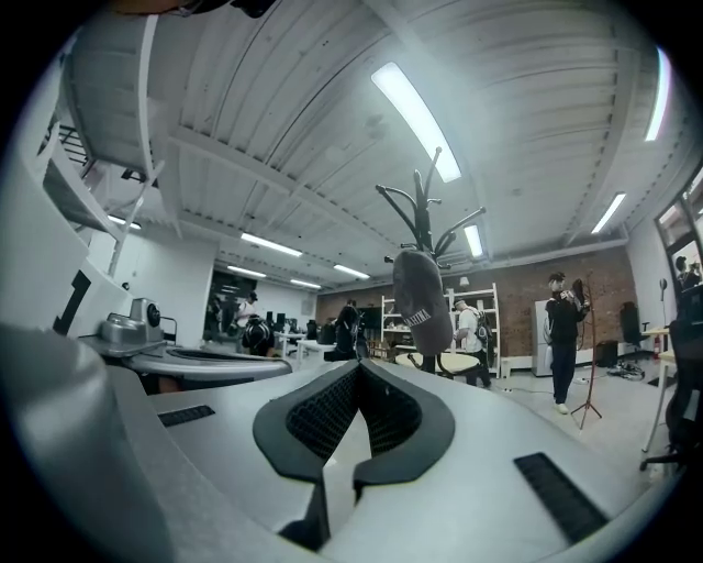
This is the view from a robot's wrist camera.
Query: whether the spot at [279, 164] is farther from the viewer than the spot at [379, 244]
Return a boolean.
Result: False
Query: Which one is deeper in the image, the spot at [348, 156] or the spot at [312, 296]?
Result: The spot at [312, 296].
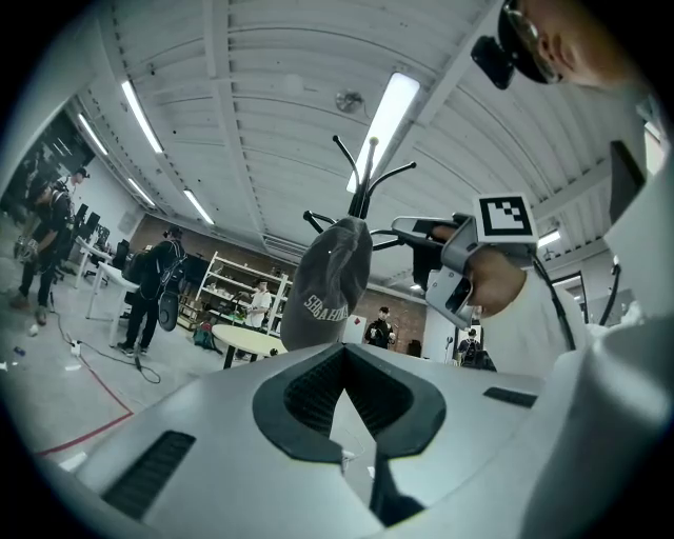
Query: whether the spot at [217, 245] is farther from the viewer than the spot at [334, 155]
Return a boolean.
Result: True
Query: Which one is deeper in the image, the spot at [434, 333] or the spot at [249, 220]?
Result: The spot at [434, 333].
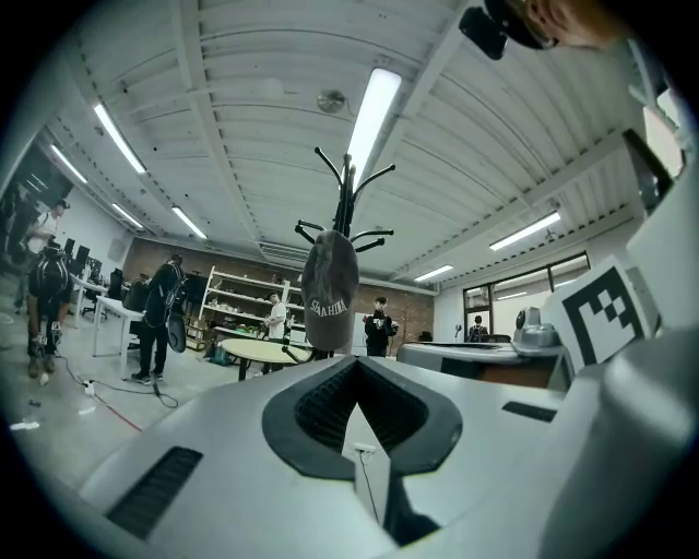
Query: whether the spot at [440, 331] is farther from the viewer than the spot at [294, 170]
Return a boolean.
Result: True
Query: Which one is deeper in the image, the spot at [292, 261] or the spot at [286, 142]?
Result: The spot at [292, 261].
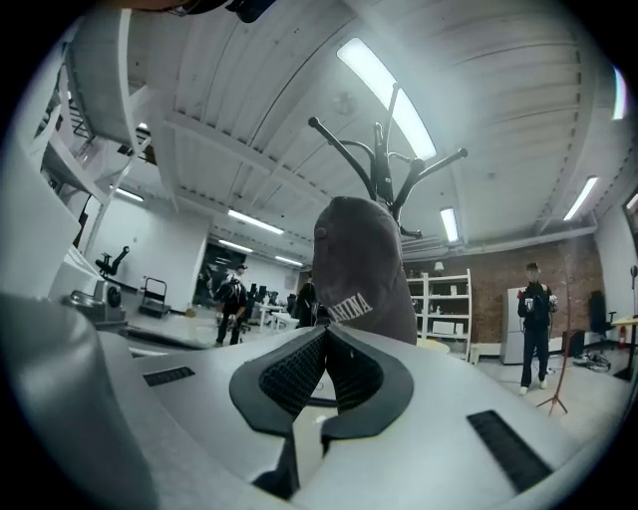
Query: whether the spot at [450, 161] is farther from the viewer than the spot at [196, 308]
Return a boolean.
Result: False
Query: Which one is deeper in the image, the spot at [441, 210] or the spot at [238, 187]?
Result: The spot at [238, 187].
